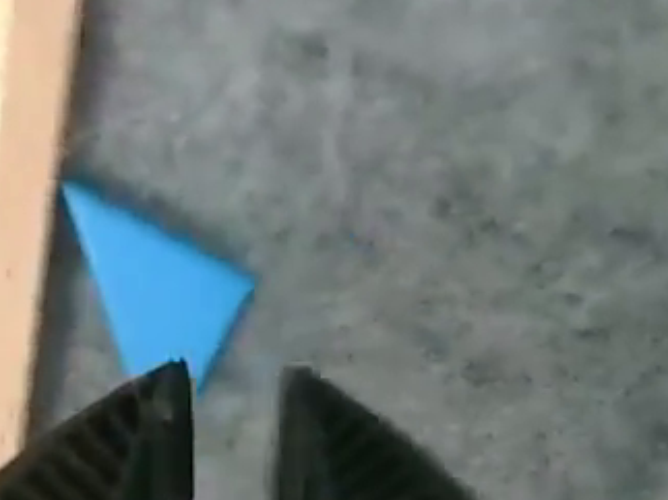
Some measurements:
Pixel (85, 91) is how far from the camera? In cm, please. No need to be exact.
About 15 centimeters.

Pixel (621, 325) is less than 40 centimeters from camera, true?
yes

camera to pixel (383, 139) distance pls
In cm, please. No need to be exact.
Close to 16 centimeters.

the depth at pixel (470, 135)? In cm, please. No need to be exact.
Close to 16 centimeters.

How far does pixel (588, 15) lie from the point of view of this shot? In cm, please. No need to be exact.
About 16 centimeters.

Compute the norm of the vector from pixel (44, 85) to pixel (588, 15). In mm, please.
My estimate is 88 millimeters.

